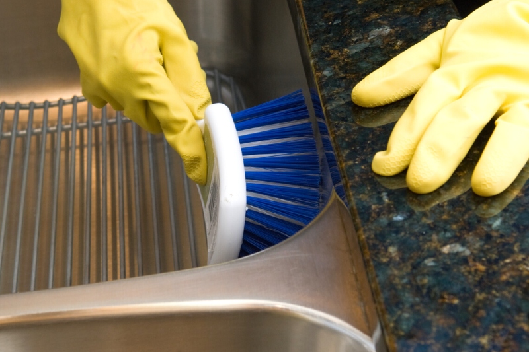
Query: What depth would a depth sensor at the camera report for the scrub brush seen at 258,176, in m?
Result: around 0.566 m
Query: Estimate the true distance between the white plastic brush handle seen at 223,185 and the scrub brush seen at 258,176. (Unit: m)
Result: around 0.083 m
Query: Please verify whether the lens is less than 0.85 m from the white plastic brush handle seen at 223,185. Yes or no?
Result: yes
